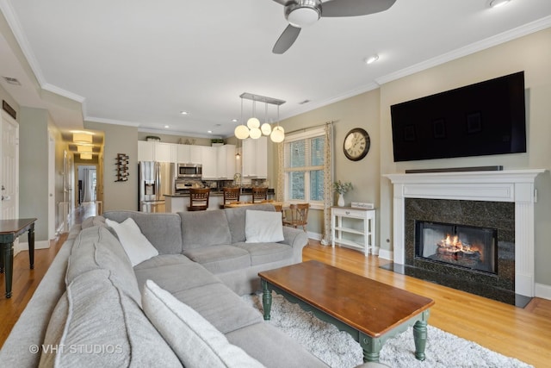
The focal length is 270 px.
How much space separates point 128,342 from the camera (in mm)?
619

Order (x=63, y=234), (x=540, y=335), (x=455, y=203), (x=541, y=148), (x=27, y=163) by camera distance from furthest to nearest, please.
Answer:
(x=63, y=234) → (x=27, y=163) → (x=455, y=203) → (x=541, y=148) → (x=540, y=335)

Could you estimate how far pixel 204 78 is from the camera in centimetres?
416

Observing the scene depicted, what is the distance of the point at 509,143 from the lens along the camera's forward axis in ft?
9.68

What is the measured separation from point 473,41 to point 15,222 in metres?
5.75

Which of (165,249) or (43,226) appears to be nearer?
(165,249)

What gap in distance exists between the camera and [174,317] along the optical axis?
2.53 ft

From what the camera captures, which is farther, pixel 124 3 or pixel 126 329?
pixel 124 3

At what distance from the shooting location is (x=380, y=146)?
4359mm

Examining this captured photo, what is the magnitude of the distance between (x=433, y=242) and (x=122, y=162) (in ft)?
22.4

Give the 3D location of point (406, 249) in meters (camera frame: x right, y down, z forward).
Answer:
(1.90, 0.95, 3.91)

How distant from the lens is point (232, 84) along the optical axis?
4.36 metres

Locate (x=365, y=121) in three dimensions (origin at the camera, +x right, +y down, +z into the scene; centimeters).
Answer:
(155, -107, 468)

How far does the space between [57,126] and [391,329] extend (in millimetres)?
7471

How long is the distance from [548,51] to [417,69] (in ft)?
4.33

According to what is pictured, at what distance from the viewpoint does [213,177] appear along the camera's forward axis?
8.38 metres

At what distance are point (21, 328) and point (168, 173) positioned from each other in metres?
6.97

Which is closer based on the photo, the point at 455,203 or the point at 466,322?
the point at 466,322

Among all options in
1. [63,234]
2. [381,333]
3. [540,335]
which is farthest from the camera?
[63,234]

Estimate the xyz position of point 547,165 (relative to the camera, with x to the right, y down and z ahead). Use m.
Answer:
(2.79, -0.18, 2.77)

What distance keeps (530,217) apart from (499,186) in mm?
409

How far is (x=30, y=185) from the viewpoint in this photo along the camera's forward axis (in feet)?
15.7

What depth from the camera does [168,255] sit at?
2828mm
